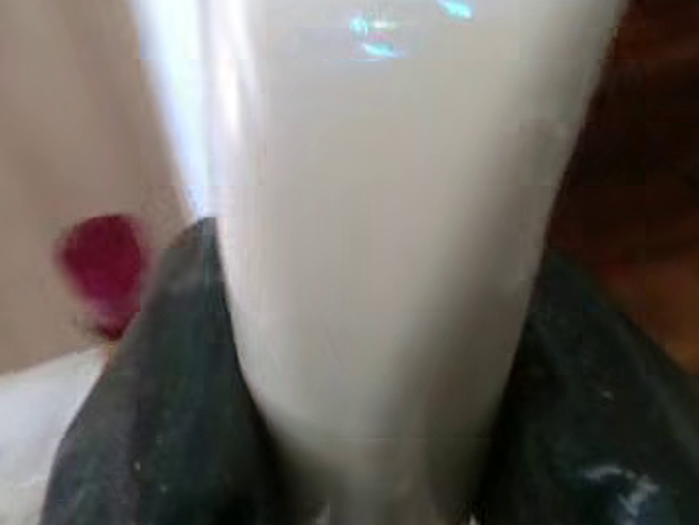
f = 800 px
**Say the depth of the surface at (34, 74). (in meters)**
0.777

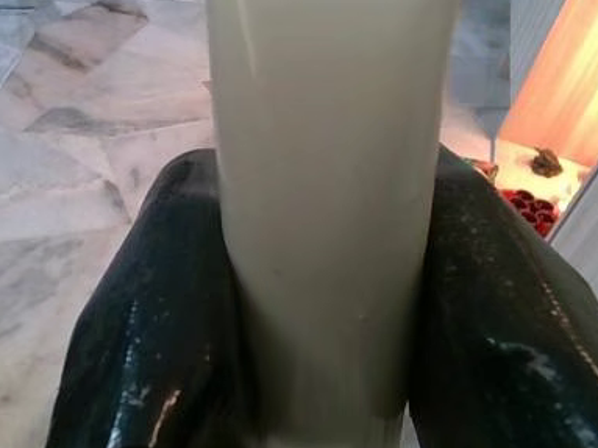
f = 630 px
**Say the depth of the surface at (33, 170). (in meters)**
1.151

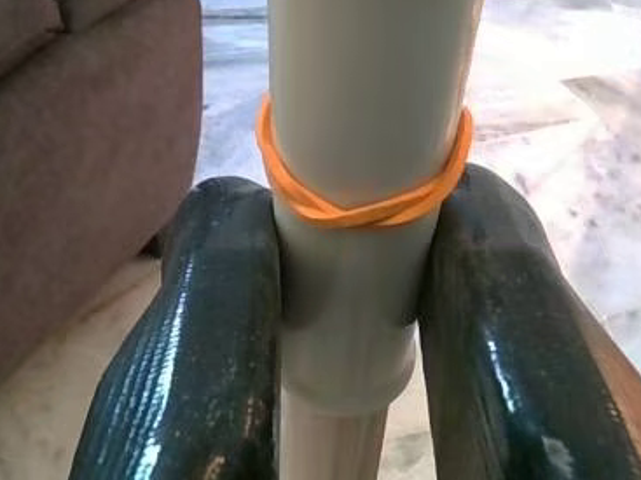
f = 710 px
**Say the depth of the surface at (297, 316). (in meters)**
0.092

